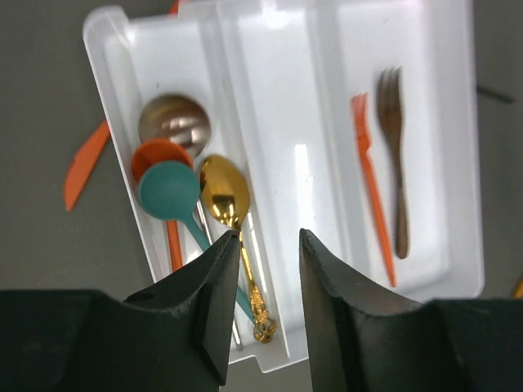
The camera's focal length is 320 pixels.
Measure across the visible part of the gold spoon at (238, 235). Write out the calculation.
Actual size ≈ 16.1 cm
Opposite edges: (212, 155), (272, 337)
Size in the image = √((272 - 212)² + (337 - 155)²) = 192 px
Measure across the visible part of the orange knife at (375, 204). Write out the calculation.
Actual size ≈ 15.7 cm
Opposite edges: (358, 95), (385, 269)
Size in the image = √((385 - 358)² + (269 - 95)²) = 176 px
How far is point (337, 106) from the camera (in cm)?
25.8
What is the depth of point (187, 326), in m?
0.060
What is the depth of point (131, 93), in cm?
22.0
